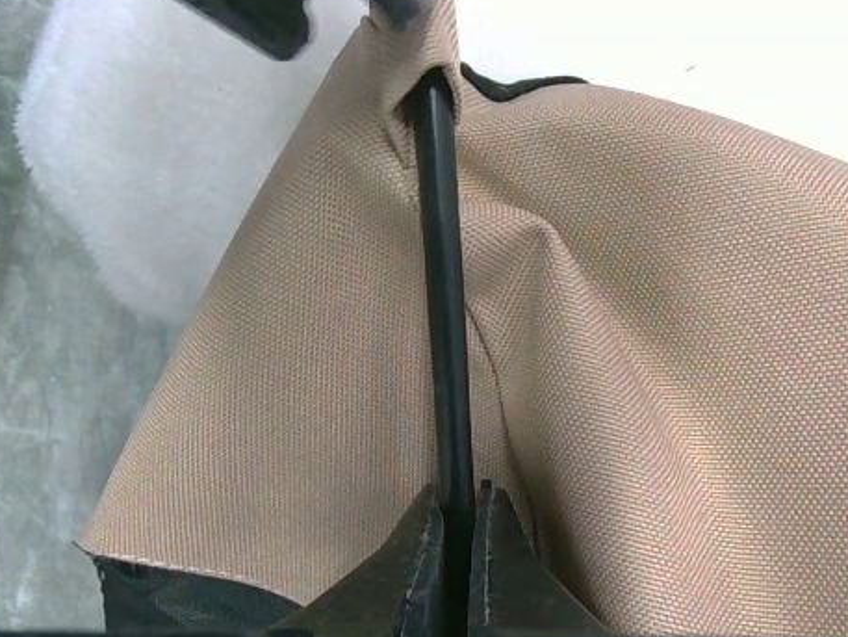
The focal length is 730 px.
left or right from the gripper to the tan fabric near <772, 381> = right
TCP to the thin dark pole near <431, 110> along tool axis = 2.2 cm
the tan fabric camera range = 11.6 cm
